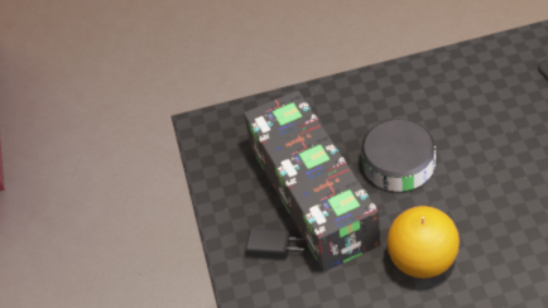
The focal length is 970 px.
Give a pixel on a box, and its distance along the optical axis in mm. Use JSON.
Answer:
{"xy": [313, 181], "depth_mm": 1043}

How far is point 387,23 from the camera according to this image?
2.408 meters

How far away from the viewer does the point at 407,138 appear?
1.103 meters

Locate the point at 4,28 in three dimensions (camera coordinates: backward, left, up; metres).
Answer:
(-2.549, 0.680, 0.320)

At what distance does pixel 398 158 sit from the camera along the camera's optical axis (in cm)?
108.7

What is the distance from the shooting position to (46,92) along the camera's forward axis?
2.388 m

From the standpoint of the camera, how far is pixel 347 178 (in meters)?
1.039

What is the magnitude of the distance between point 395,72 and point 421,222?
28.7 cm

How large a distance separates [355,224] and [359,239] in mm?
31

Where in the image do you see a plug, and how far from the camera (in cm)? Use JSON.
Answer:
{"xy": [270, 244], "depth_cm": 105.6}

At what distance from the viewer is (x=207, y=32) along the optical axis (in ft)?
8.066

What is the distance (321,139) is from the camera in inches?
42.42

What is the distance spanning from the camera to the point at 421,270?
988mm

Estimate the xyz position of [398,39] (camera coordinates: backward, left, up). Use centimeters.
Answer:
(-236.7, -30.5, 28.1)
